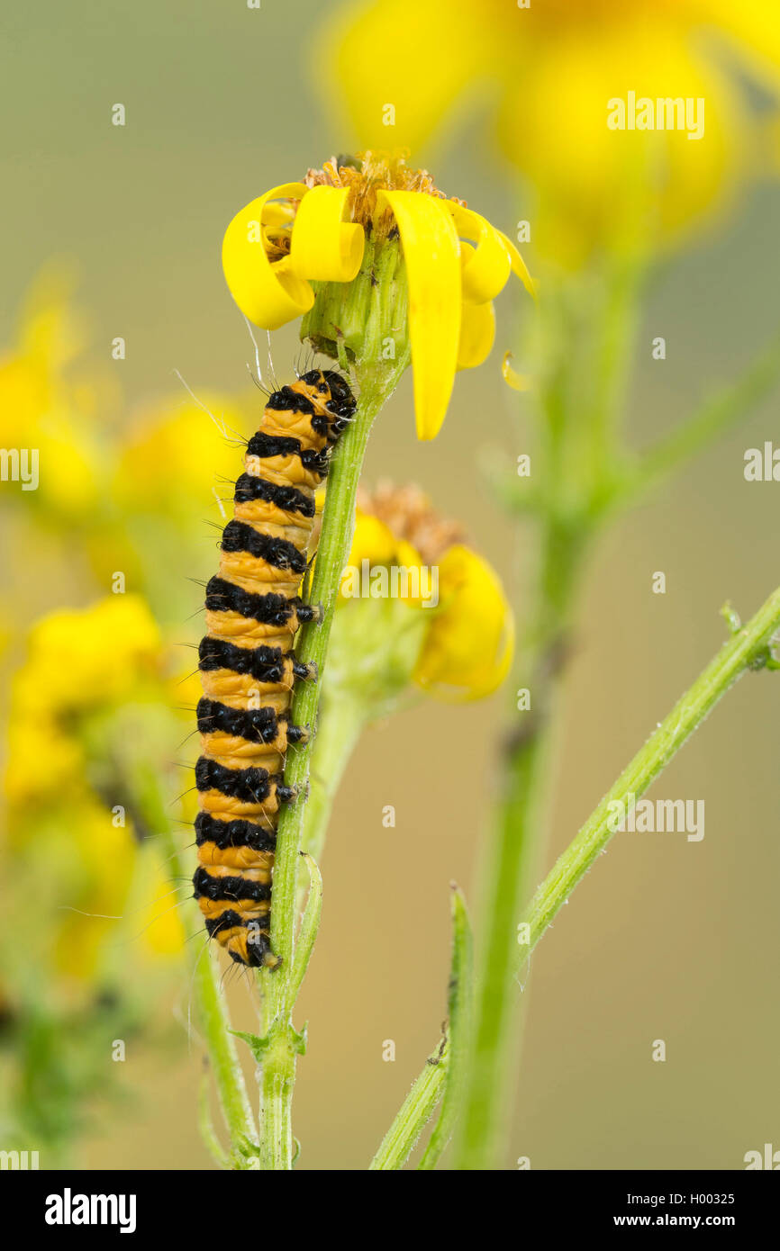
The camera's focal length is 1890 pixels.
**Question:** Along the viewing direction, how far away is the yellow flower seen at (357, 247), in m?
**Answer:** The depth is 0.075 m.

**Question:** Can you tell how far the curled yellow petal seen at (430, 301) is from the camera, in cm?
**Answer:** The curled yellow petal seen at (430, 301) sits about 7.1 cm away.

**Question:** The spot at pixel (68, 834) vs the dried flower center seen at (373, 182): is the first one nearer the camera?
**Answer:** No.

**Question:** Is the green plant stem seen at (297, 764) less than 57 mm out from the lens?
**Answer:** No.

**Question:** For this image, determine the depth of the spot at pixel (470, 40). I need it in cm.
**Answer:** Roughly 9.5 cm.

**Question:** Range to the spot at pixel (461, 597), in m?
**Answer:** Close to 0.094 m.

